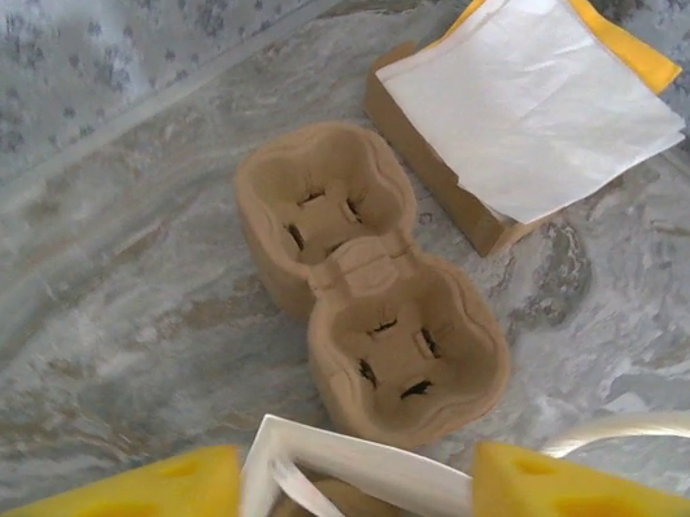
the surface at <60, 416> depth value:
39.1 cm
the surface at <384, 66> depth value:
49.2 cm
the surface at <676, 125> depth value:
45.5 cm
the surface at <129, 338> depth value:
42.0 cm
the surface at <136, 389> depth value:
40.3 cm
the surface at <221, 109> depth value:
52.5 cm
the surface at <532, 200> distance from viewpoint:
43.0 cm
